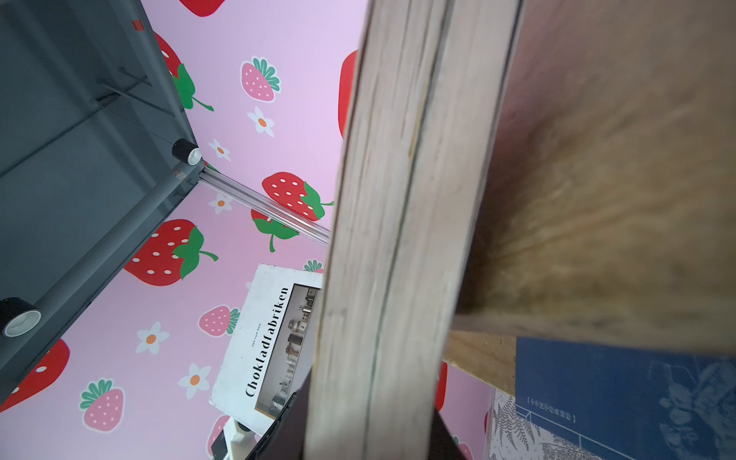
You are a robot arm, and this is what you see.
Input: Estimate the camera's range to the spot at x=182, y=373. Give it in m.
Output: approximately 0.56 m
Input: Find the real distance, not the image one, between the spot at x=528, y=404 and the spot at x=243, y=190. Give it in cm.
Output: approximately 76 cm
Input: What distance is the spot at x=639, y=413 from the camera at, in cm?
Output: approximately 16 cm
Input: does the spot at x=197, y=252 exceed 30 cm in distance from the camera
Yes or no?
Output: yes
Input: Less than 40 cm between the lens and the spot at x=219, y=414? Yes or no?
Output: no
